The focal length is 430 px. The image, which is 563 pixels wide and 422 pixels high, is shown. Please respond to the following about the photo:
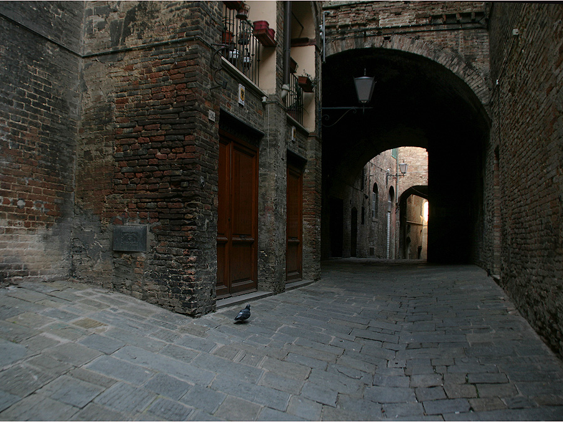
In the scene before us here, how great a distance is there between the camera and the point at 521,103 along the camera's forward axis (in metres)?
6.27

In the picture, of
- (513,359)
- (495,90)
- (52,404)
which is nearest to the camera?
(52,404)

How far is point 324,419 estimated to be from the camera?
3288mm

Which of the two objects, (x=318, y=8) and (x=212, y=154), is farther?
(x=318, y=8)

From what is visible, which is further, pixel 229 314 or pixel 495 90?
pixel 495 90

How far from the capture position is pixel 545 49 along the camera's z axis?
15.4 ft

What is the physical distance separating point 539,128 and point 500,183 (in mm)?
3283

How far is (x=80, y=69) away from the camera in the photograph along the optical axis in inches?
233

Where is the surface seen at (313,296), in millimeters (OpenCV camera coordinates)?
(561, 1514, 7709)

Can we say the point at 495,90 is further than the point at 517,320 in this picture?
Yes

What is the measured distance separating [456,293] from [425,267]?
6.28 metres

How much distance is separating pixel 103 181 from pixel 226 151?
179cm

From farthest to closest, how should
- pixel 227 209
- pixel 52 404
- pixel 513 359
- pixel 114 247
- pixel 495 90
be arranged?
pixel 495 90 → pixel 227 209 → pixel 114 247 → pixel 513 359 → pixel 52 404

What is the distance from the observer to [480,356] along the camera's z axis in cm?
434

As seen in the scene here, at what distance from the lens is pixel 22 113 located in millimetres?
5102

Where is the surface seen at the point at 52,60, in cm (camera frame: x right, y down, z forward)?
(-293, -193, 553)

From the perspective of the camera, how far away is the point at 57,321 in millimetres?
4089

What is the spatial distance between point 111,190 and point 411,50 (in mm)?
8697

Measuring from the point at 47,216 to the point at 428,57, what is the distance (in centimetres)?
953

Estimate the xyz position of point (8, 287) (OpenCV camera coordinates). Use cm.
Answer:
(-307, 86, 484)

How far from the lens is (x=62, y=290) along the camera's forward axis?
511 centimetres

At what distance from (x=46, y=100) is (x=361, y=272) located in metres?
9.03

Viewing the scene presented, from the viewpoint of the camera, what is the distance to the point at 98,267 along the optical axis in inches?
221
